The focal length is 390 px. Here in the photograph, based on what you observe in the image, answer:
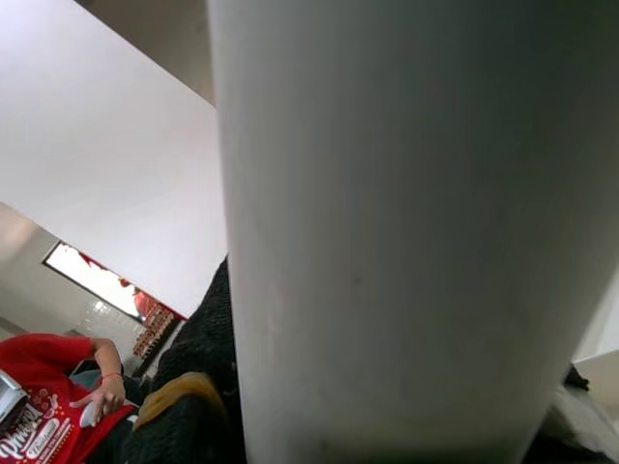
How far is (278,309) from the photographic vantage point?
0.198ft

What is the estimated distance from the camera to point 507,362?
0.06 metres

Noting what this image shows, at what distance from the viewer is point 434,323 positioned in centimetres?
5.4

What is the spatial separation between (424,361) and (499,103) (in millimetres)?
36

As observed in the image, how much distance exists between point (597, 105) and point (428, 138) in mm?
19

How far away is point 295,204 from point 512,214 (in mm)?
28

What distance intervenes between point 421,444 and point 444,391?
1.1 cm

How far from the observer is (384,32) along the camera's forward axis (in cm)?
4.5

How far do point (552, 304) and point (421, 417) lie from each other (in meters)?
0.03

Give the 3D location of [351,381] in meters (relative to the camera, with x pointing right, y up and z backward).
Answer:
(0.007, -0.024, -0.061)

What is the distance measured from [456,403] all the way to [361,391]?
1.5 centimetres

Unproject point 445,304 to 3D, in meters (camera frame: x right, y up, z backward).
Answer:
(0.019, -0.011, -0.053)

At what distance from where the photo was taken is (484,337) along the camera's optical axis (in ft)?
0.18

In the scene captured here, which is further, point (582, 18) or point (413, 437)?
point (413, 437)

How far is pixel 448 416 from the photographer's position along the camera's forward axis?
63mm

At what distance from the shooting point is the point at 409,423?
6.3 centimetres

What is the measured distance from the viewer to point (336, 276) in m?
0.06

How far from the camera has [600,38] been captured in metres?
0.04

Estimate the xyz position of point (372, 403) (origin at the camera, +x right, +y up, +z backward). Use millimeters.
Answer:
(11, -28, -62)
